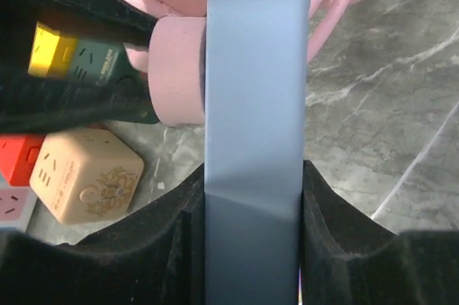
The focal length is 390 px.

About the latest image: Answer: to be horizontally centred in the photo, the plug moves right.
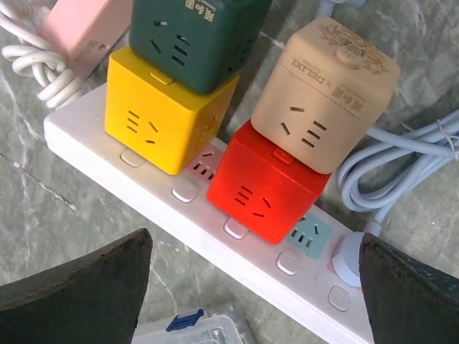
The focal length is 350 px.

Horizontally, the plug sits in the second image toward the right.
